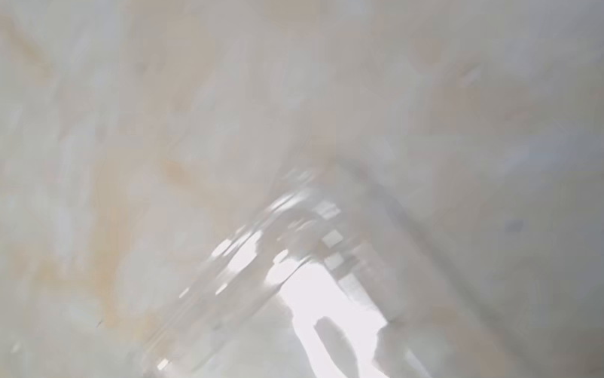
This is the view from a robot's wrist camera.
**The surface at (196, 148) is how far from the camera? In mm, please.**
185 mm

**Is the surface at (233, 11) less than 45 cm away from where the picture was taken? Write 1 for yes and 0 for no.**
1

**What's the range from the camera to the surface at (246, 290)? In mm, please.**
174 mm

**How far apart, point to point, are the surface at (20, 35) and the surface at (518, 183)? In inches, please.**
7.9 in

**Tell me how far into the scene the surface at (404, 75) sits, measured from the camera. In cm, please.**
16.8 cm

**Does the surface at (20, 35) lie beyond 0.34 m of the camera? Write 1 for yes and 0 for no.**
0

